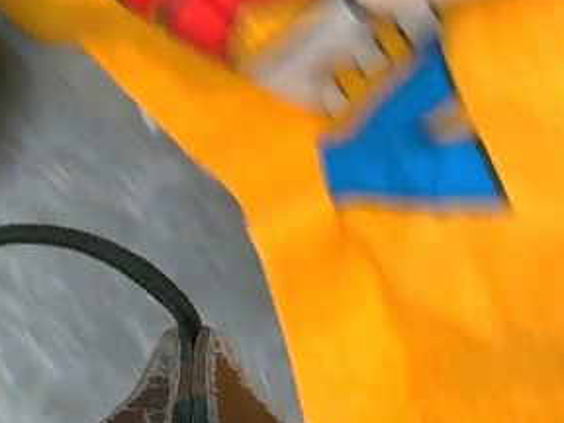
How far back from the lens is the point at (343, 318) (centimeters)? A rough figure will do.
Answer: The distance from the camera to the point at (343, 318) is 29 cm.
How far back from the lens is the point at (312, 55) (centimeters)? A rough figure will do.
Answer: The distance from the camera to the point at (312, 55) is 24 cm.
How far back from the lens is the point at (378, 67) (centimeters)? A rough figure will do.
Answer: The distance from the camera to the point at (378, 67) is 25 cm.
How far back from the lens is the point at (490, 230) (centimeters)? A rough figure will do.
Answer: The distance from the camera to the point at (490, 230) is 23 cm.
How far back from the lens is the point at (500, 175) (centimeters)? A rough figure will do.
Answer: The distance from the camera to the point at (500, 175) is 22 cm.
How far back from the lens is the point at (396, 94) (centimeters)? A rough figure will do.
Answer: The distance from the camera to the point at (396, 94) is 24 cm.
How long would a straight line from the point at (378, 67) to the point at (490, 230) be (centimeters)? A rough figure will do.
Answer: The straight-line distance between the point at (378, 67) and the point at (490, 230) is 6 cm.
